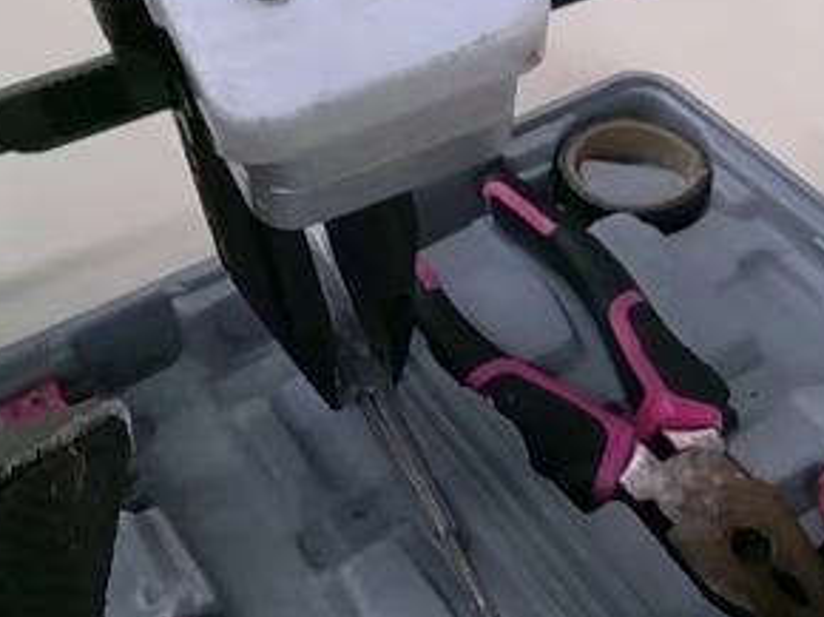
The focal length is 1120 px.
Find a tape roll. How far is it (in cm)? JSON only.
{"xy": [620, 166], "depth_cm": 32.0}
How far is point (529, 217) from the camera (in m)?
0.296
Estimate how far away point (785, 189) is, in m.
0.302
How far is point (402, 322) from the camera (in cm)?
24.5
